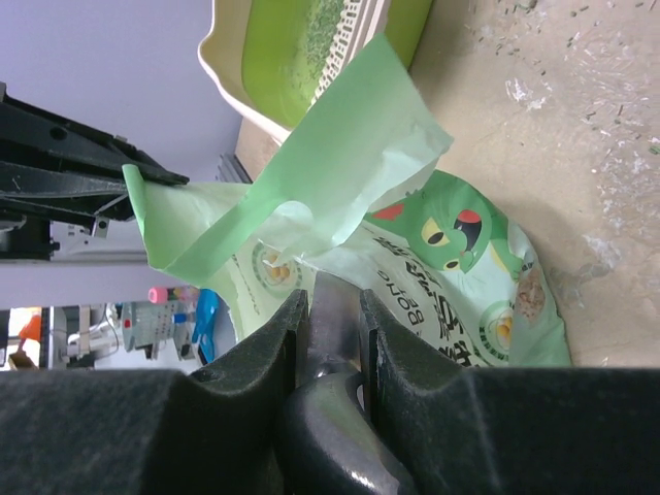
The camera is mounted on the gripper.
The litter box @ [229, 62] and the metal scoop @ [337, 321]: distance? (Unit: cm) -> Estimated: 64.6 centimetres.
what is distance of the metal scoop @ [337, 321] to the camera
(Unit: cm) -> I'd estimate 12.9 centimetres.
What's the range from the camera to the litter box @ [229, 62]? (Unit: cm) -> Maybe 65.5 centimetres.
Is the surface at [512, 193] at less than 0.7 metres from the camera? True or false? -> true
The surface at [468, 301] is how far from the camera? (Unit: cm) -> About 28.6 centimetres.
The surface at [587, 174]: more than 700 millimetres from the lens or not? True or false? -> false
